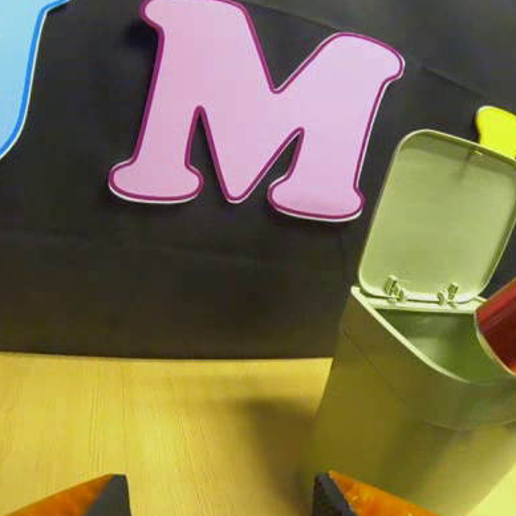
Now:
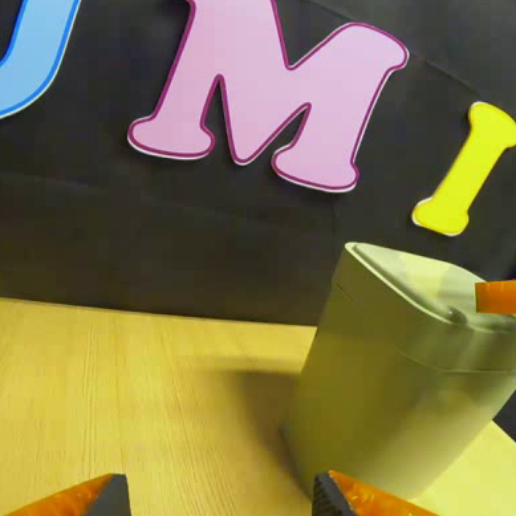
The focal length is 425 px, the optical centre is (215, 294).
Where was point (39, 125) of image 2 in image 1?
[15, 179]
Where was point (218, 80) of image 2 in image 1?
[199, 112]
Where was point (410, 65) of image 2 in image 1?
[407, 74]
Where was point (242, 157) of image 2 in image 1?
[234, 194]
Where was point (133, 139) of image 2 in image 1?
[115, 187]
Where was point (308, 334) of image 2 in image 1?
[324, 369]
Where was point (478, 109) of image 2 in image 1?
[485, 114]
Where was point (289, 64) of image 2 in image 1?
[275, 86]
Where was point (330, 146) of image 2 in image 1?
[330, 172]
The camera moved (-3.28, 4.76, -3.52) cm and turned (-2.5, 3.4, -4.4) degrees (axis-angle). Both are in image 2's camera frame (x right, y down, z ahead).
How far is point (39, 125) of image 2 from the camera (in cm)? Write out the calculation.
Match in image 1: (15, 179)
Lens distortion: too large to triangulate
Estimated depth ≈ 49.7 cm
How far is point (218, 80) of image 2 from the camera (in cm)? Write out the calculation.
Match in image 1: (199, 112)
Lens distortion: too large to triangulate
Estimated depth ≈ 51.0 cm
